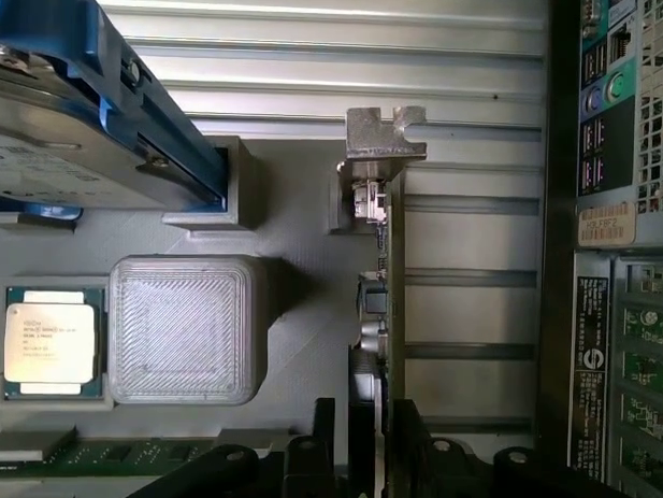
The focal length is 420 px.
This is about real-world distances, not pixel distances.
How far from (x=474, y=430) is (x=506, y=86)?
0.618 ft

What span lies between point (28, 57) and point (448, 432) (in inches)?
9.10

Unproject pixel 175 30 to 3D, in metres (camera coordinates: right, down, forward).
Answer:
(-0.085, -0.119, 0.230)

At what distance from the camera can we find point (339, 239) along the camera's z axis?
0.222 m

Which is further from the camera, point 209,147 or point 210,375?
point 209,147

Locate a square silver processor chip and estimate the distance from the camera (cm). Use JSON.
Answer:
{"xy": [51, 342], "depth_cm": 20.0}

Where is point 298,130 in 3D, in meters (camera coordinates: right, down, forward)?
(-0.018, -0.064, 0.229)

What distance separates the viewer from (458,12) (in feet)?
0.762

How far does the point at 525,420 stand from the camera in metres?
0.224

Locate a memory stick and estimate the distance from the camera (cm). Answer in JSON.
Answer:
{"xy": [100, 455], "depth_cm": 20.0}

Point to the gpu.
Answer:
(397, 296)

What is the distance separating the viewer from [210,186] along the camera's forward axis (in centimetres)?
16.7

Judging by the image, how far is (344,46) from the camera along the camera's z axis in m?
0.231

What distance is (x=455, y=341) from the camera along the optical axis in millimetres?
227

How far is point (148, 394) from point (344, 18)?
220 mm

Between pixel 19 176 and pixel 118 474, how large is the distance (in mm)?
133

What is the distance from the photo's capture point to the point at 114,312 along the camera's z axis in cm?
7.9

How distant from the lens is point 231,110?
0.229 meters

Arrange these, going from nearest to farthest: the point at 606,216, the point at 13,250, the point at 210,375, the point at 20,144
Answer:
the point at 210,375 → the point at 20,144 → the point at 606,216 → the point at 13,250
